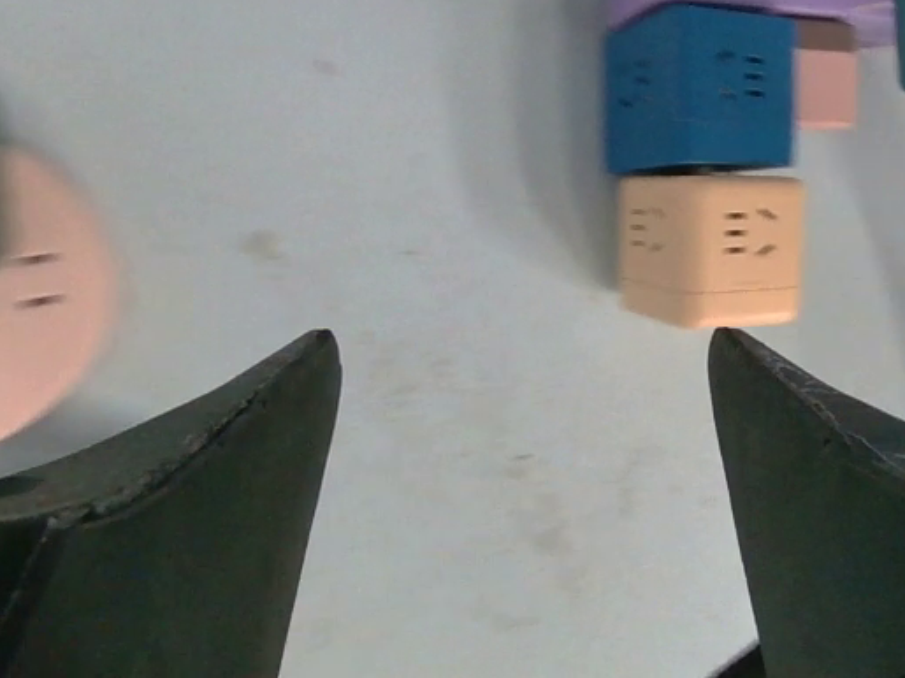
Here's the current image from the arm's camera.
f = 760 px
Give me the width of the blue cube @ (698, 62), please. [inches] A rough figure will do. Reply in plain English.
To grasp the blue cube @ (698, 62), the gripper must open about 3 in.
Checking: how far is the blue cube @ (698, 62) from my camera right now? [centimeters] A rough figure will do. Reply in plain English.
The z-distance from the camera to the blue cube @ (698, 62) is 28 cm.
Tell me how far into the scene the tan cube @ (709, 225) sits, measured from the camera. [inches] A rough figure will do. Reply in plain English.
From the viewpoint of this photo, the tan cube @ (709, 225) is 11 in away.
